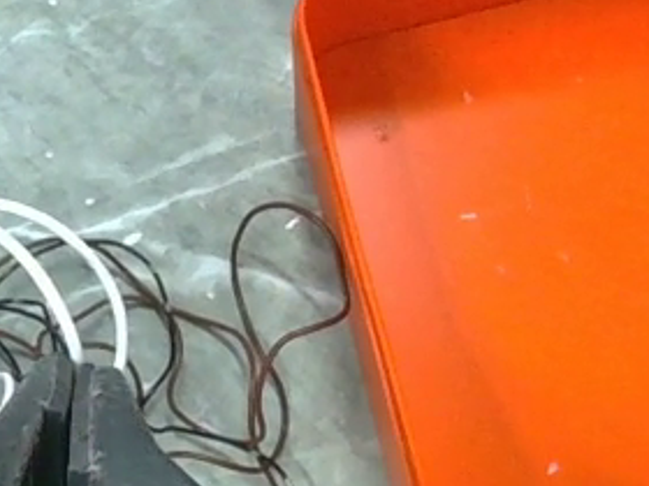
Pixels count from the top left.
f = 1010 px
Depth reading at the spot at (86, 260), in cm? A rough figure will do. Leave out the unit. 32
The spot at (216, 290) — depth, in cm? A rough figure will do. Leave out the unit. 32
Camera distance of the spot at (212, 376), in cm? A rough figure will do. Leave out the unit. 31
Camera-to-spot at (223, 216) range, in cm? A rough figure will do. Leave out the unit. 33
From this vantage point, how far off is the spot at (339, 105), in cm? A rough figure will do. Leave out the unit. 33
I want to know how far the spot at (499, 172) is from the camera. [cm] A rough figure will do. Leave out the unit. 33
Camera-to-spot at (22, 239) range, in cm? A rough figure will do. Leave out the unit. 32
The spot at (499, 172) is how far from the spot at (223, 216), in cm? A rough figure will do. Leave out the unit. 9
